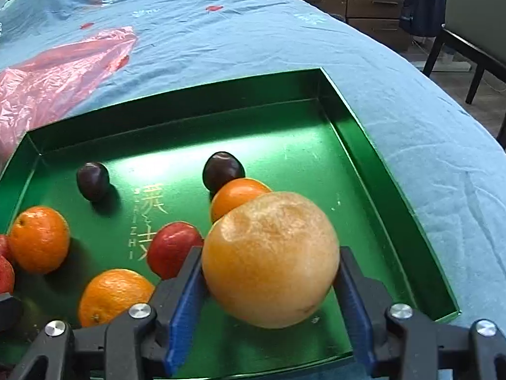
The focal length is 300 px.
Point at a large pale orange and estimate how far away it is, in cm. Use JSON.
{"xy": [271, 267], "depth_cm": 8.6}
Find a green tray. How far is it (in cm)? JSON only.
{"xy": [279, 120], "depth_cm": 24.8}
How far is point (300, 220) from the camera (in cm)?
9.4
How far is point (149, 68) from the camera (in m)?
0.345
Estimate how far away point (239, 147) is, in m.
0.227
